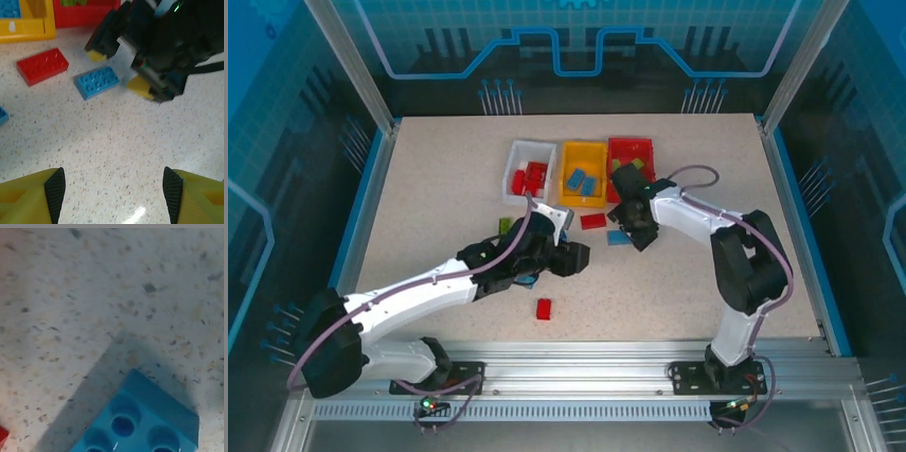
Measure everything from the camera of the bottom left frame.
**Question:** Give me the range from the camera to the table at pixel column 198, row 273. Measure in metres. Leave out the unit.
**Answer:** 0.101

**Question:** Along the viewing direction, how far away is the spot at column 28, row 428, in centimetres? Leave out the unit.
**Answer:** 13.6

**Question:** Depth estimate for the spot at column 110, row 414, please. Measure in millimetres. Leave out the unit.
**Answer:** 102

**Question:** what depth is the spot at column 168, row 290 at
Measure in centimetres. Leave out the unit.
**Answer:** 10.5

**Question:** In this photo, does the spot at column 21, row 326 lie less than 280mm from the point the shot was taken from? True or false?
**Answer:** true

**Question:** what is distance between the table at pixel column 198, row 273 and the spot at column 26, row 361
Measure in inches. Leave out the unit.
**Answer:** 2.9

